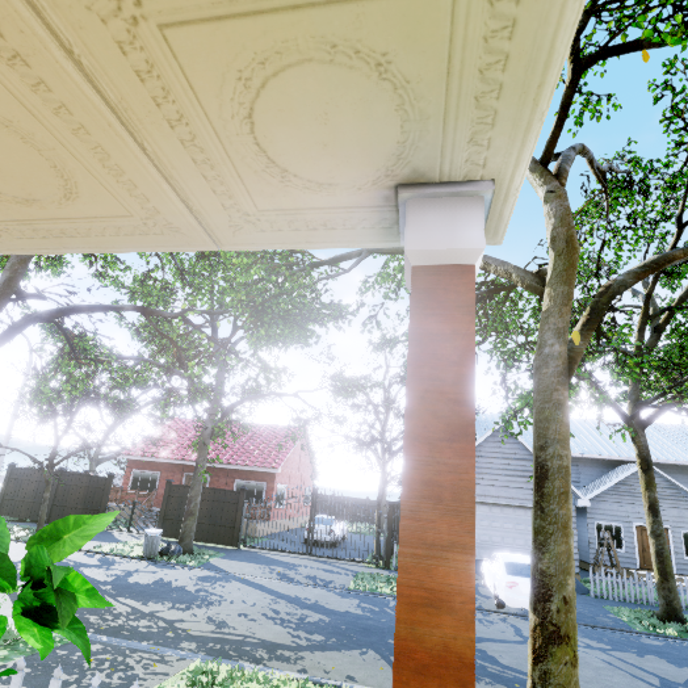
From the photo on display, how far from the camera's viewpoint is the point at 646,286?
16133 mm

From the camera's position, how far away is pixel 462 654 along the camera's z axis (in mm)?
820

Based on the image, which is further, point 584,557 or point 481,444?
point 584,557

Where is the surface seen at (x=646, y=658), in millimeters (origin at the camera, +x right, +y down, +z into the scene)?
(6974, 7273, 9524)

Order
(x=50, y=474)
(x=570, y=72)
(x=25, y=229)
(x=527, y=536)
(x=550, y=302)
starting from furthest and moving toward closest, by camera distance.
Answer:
(x=527, y=536), (x=50, y=474), (x=570, y=72), (x=550, y=302), (x=25, y=229)

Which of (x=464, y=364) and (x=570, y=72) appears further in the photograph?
(x=570, y=72)

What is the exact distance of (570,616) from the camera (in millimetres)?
4918

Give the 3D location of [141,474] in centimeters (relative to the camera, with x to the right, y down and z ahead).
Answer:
(-1282, 831, 2573)

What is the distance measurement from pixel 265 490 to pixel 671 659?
1907cm

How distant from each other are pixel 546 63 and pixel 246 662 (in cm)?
898

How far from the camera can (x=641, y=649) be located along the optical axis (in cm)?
1019

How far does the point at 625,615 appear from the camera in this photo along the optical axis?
13305 mm

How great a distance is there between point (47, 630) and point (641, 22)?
900 centimetres

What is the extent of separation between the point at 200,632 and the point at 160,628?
0.81 metres

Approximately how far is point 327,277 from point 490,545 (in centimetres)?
1509

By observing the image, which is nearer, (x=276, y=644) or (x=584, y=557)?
(x=276, y=644)

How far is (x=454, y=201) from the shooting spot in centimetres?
117

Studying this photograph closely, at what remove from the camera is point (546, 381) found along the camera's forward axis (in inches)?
229

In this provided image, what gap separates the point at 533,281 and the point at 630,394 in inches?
453

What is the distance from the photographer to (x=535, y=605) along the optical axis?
507cm

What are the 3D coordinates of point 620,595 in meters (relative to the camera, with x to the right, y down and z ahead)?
(10.27, 9.39, 15.46)

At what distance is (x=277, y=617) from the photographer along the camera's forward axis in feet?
31.4

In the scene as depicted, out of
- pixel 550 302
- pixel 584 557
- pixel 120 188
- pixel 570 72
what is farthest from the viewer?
pixel 584 557
